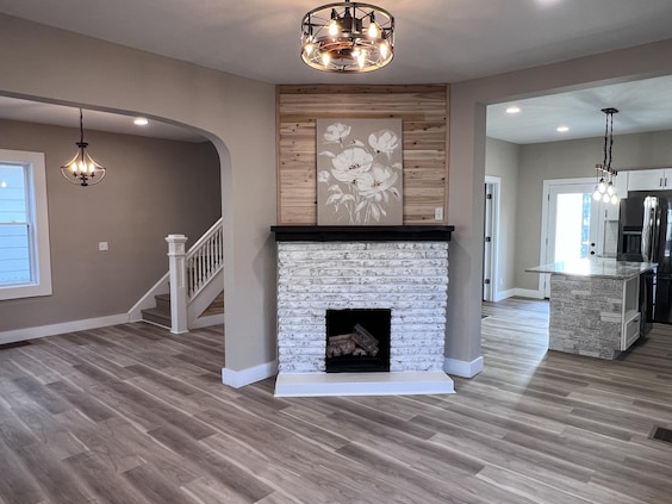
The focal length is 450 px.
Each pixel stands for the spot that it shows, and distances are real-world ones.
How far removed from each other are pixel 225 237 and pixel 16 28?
6.62 ft

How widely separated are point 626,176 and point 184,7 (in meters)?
6.71

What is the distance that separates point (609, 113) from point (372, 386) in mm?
4518

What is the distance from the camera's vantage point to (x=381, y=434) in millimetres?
3118

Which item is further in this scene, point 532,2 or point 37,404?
point 37,404

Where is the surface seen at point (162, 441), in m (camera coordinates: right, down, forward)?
(-1.17, 1.28, 3.02)

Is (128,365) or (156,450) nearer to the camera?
(156,450)

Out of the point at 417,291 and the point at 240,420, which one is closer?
the point at 240,420

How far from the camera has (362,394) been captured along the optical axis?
12.5 ft

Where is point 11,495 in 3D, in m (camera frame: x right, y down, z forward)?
(-1.78, 1.33, 2.43)

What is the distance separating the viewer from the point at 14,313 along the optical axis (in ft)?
17.8

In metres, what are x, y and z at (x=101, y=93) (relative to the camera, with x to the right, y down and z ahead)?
(-1.58, -1.07, 2.99)

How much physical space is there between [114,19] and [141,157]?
4125 mm

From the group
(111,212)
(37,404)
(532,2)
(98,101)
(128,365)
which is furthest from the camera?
(111,212)

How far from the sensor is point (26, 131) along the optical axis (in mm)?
5426

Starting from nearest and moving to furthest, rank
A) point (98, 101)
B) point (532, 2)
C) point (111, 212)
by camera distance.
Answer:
point (532, 2) < point (98, 101) < point (111, 212)

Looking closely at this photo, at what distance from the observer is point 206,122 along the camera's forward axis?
3.64 meters

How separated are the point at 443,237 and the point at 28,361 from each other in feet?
14.5

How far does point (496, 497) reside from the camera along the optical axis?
7.99 ft

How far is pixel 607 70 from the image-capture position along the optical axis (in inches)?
130

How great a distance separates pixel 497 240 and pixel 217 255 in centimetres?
469

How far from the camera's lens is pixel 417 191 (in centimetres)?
414

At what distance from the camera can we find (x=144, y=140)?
6532mm
